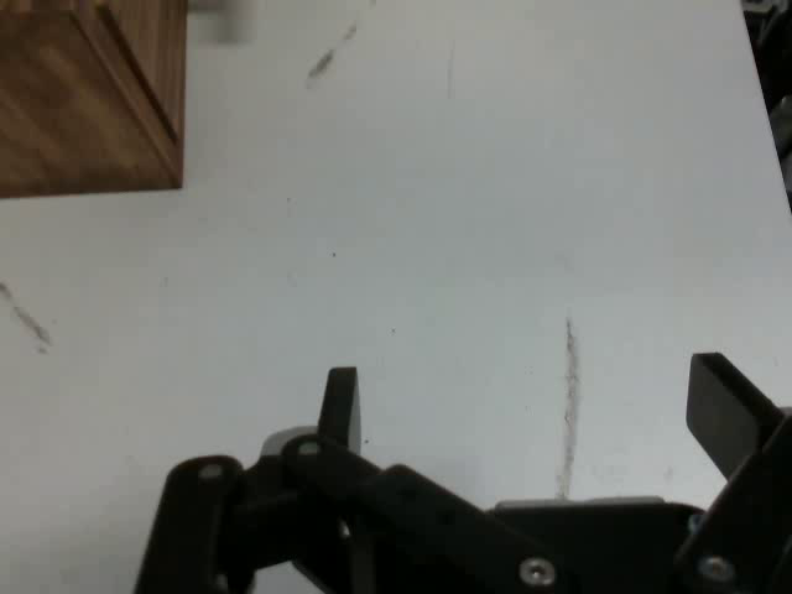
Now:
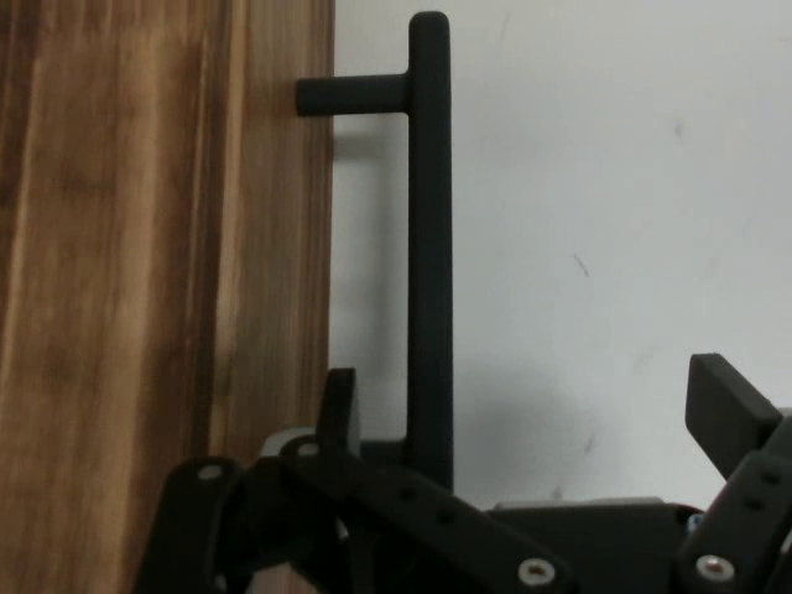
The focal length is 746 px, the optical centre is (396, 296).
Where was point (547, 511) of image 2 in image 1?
on the gripper
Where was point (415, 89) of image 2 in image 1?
out of view
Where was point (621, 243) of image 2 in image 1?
out of view
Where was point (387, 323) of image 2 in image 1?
out of view
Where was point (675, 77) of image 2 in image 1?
out of view
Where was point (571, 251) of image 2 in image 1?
out of view
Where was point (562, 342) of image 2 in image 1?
out of view
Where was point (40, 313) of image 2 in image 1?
out of view
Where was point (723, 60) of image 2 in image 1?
out of view
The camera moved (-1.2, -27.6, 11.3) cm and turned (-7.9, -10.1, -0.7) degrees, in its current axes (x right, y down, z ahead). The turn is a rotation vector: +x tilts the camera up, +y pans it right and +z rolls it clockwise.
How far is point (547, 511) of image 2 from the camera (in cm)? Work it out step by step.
In image 1: it moves with the camera, so can't triangulate
Depth by eye: about 11.6 cm
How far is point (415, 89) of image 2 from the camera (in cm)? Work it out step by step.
In image 1: out of view, so can't triangulate
Depth by eye: about 25.4 cm
